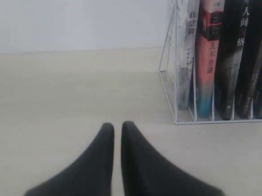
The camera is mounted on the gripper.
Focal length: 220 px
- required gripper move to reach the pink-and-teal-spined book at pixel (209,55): 5.3in right, 0.1in up and 9.0in forward
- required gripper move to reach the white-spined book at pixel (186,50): 4.3in right, 0.2in up and 10.0in forward
